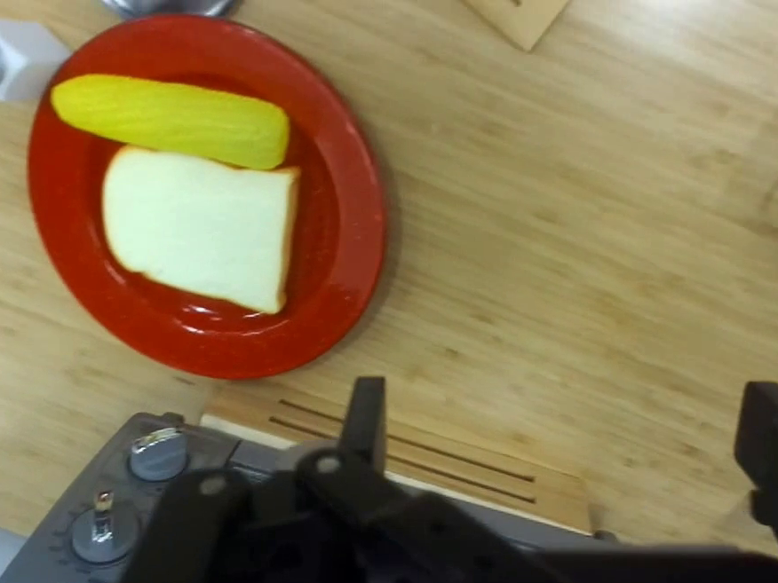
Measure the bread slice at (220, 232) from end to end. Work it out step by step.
Real span ≈ 13.6 cm
Opposite edges: (103, 216), (290, 242)
Apparent span = sqrt((290 - 103)^2 + (242 - 216)^2) = 189 px
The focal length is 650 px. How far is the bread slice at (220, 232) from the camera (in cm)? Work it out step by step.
Distance = focal length * real span / apparent span = 650 * 13.6 / 189 = 46.8 cm
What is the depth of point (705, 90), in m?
0.407
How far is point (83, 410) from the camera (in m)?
0.568
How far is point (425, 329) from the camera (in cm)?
50.2
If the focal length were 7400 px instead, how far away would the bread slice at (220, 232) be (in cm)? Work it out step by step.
Distance = focal length * real span / apparent span = 7400 * 13.6 / 189 = 532.5 cm
